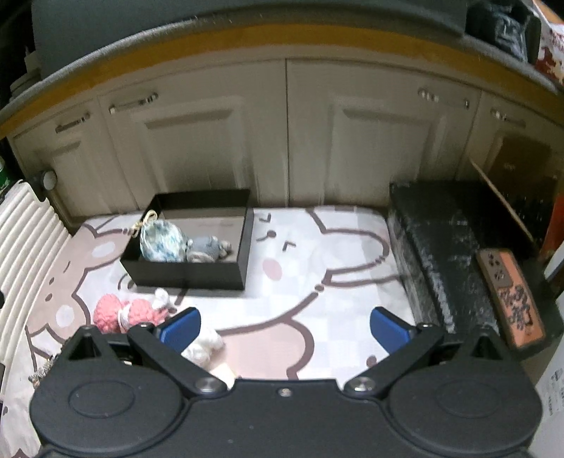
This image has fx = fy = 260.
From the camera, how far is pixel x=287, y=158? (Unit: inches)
~17.4 in

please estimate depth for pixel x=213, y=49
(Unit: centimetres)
~29.0 cm

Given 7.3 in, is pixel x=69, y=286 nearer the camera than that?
no

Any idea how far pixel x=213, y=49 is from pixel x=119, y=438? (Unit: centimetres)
~41.9 cm

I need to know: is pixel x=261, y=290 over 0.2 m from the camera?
yes

